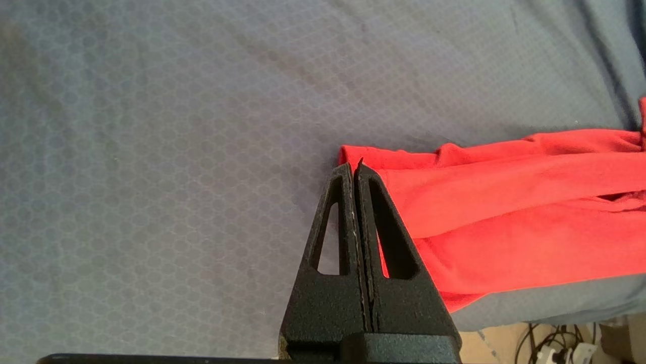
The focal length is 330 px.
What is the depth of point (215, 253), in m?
0.19
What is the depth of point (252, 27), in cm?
20.0
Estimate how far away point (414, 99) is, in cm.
25.4
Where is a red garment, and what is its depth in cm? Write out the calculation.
Location: (521, 209)
Edges: (492, 144), (501, 291)
Size in pixels = sqrt((501 - 492)**2 + (291 - 144)**2) = 147 px
True size ~ 12.1 cm
Depth = focal length * true size / size in pixels = 330 * 12.1 / 147 = 27.2 cm
